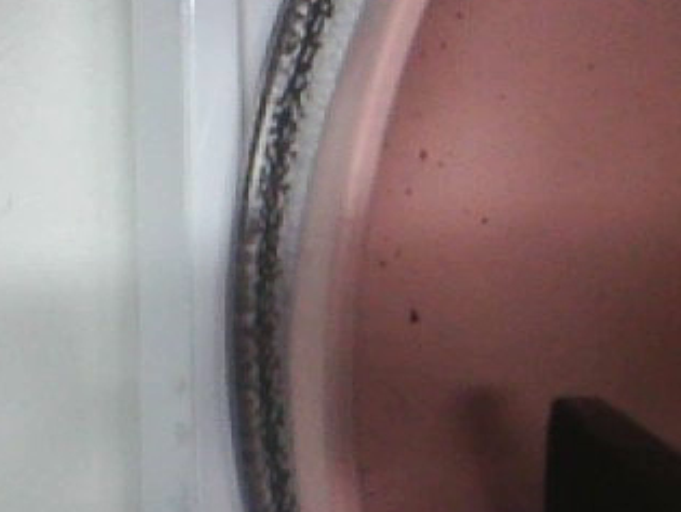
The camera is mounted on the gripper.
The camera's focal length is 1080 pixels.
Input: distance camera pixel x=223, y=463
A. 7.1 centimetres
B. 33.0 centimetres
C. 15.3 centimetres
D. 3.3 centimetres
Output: C
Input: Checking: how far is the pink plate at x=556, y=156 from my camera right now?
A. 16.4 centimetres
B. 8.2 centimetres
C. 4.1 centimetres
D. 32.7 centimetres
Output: A
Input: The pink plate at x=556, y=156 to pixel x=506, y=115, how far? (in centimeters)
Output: 1.1 centimetres
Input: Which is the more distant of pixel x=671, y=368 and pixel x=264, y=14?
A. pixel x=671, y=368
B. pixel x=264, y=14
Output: A
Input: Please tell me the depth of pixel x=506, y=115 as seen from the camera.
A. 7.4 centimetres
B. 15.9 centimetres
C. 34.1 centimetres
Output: B
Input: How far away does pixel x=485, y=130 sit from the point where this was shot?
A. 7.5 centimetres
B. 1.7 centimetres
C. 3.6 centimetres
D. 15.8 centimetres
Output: D
